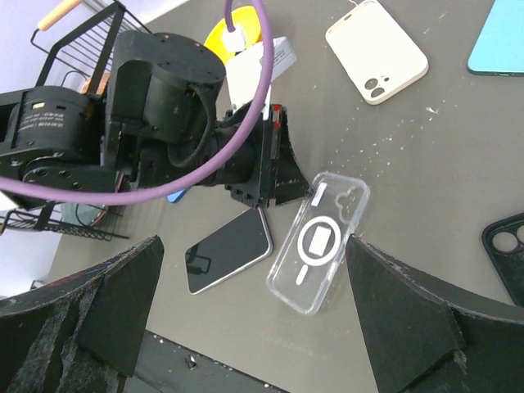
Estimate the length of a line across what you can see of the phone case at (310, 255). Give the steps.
Physical span: about 16.0 cm
Opposite edges: (288, 304), (348, 177)
Span in the image = sqrt((348 - 288)^2 + (304 - 177)^2) = 140 px
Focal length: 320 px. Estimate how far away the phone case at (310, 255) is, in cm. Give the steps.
Depth = focal length * physical span / span in the image = 320 * 16.0 / 140 = 36.6 cm
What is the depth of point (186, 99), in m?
0.203
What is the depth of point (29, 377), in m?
0.064
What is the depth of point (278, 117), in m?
0.286
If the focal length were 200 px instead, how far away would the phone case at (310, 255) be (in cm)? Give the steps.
Depth = focal length * physical span / span in the image = 200 * 16.0 / 140 = 22.9 cm
